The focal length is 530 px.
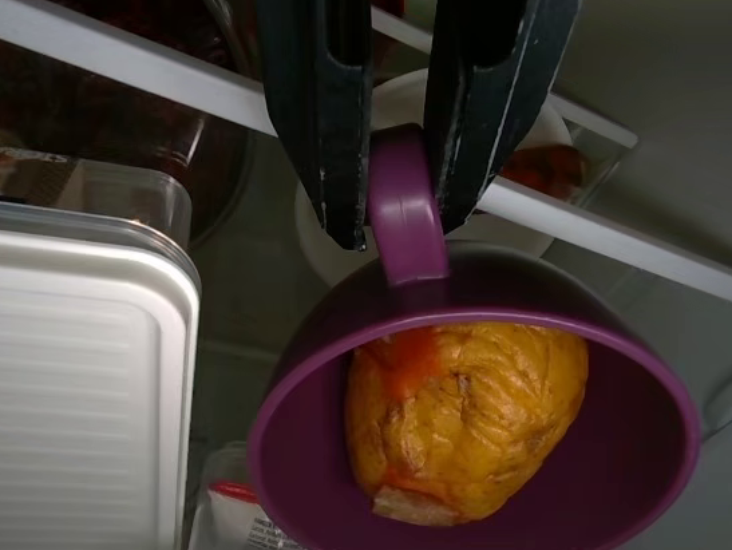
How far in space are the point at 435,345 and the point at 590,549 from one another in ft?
0.283

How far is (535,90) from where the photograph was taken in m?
0.074

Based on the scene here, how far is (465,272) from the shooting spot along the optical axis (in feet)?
0.358

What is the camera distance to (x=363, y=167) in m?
0.084

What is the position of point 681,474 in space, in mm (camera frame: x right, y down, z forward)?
(77, 49, 131)

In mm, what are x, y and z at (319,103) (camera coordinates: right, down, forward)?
(-6, -23, 73)

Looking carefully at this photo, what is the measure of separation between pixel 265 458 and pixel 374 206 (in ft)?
0.269

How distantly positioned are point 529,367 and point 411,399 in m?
0.029

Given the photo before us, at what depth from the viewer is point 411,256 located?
0.330ft

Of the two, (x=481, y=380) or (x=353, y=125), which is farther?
(x=481, y=380)

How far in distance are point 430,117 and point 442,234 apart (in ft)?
0.068

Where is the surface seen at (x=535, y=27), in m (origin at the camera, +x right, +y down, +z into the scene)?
(0.021, -0.030, 0.067)

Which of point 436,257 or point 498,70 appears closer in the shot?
point 498,70

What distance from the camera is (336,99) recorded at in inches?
2.85

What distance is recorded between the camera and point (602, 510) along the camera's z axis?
155 millimetres

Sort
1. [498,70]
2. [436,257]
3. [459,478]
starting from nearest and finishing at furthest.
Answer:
[498,70]
[436,257]
[459,478]

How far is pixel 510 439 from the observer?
0.132 metres

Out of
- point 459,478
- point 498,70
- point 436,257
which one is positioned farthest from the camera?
point 459,478

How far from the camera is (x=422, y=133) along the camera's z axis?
3.80 inches

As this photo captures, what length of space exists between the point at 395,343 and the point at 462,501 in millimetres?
51

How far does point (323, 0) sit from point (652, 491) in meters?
0.143

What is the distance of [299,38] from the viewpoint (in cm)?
6.9

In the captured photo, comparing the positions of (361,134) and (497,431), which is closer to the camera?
(361,134)
